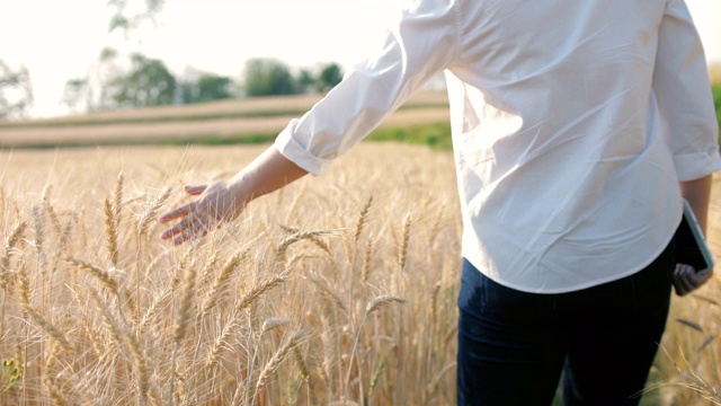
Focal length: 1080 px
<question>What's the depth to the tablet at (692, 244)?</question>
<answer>~6.3 feet</answer>
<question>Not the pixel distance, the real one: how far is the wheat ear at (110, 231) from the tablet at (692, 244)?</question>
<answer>~3.3 feet</answer>
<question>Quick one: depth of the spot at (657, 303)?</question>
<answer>~5.9 feet</answer>
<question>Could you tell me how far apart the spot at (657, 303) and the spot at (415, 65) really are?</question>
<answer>~1.9 feet</answer>
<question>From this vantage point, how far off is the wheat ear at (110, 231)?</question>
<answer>~5.7 feet</answer>
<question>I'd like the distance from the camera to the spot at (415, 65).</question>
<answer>~5.5 feet</answer>
